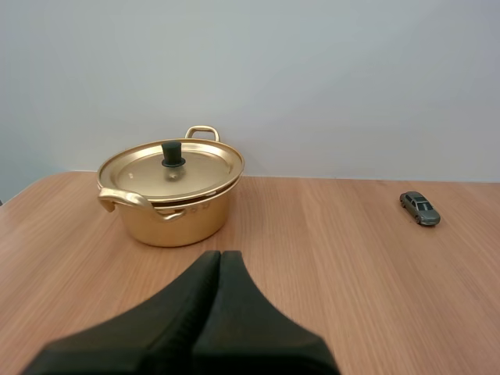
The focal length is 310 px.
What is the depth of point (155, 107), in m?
0.453
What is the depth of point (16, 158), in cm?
50.1
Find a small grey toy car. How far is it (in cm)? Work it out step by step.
Position in the image: (417, 205)
Edges: (405, 192), (434, 224)
Size in pixels = √((434 - 405)² + (224 - 192)²) = 43 px
Actual size ≈ 5.8 cm
Distance from the camera = focal length · actual size / size in pixels = 310 · 5.8 / 43 = 41.8 cm
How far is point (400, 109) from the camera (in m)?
0.446
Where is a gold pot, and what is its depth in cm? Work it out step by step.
Position in the image: (169, 187)
Edges: (118, 210), (242, 168)
Size in pixels = √((242 - 118)² + (210 - 168)²) = 131 px
Actual size ≈ 14.4 cm
Distance from the camera = focal length · actual size / size in pixels = 310 · 14.4 / 131 = 34.1 cm
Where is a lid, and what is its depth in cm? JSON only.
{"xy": [167, 171], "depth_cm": 34.9}
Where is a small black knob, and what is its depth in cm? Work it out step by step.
Position in the image: (173, 148)
Edges: (173, 141), (173, 166)
Size in pixels = 166 - 141 = 25 px
Actual size ≈ 3.0 cm
Distance from the camera = focal length · actual size / size in pixels = 310 · 3.0 / 25 = 37.2 cm
